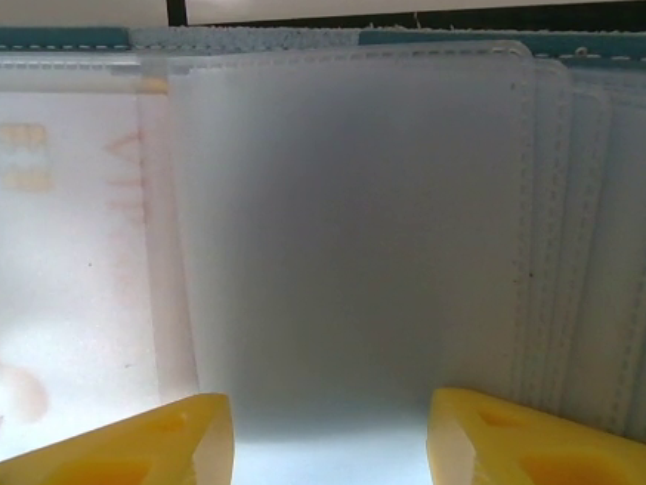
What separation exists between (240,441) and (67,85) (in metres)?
0.07

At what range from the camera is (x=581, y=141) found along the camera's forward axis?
6.9 centimetres

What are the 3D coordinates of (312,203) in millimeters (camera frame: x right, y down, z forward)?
(-1, -6, 83)

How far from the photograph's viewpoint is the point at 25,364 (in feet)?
0.36

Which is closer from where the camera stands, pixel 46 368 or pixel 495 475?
pixel 495 475

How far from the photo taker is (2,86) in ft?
0.30

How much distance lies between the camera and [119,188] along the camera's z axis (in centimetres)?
9.4

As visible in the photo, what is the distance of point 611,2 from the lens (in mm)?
72

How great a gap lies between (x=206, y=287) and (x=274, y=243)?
0.01m

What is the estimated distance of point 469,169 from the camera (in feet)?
0.25

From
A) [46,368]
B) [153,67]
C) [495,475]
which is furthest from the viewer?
[46,368]

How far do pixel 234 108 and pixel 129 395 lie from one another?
5.9 cm

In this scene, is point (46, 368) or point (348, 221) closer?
point (348, 221)

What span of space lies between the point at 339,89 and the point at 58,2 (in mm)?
65

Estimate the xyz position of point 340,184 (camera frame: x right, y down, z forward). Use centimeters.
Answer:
(0.2, -0.8, 8.1)

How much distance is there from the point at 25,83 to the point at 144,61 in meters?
0.02

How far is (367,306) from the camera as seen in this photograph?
8.7 centimetres

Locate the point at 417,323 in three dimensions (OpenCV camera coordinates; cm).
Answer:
(1.4, 1.2, 8.5)

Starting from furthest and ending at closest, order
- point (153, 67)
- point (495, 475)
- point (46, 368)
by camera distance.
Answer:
point (46, 368), point (153, 67), point (495, 475)

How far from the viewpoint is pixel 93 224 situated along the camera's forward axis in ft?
0.32

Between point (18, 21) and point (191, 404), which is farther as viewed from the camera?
point (18, 21)

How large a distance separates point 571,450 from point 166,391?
0.222 ft

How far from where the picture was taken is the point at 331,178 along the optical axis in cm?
8.1
